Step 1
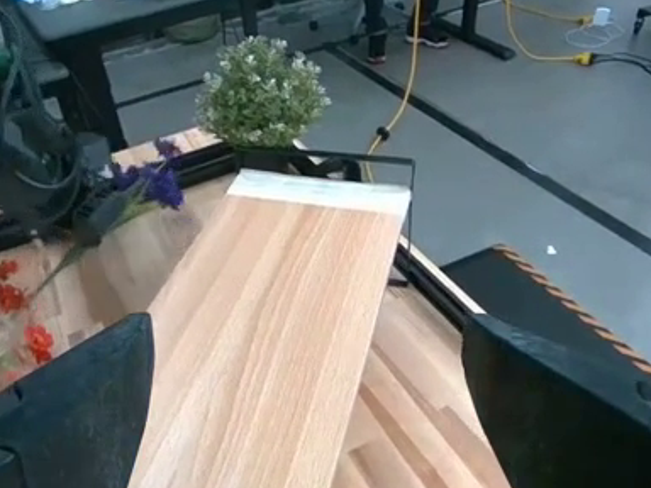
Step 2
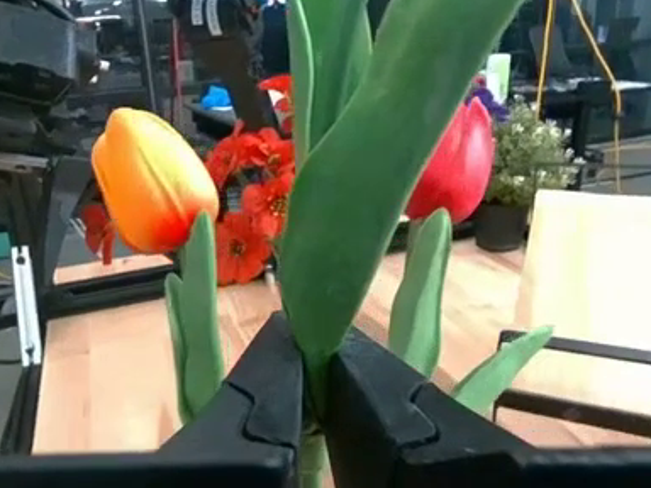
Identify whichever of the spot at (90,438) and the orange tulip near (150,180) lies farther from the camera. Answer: The spot at (90,438).
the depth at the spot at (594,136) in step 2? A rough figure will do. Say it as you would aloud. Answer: Three hundred forty-seven centimetres.
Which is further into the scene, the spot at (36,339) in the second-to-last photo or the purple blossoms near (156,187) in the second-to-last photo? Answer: The purple blossoms near (156,187) in the second-to-last photo.
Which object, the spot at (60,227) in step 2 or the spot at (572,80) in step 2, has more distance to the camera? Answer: The spot at (572,80) in step 2.
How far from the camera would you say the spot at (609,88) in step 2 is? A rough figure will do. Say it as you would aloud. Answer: Two hundred ninety-seven centimetres.
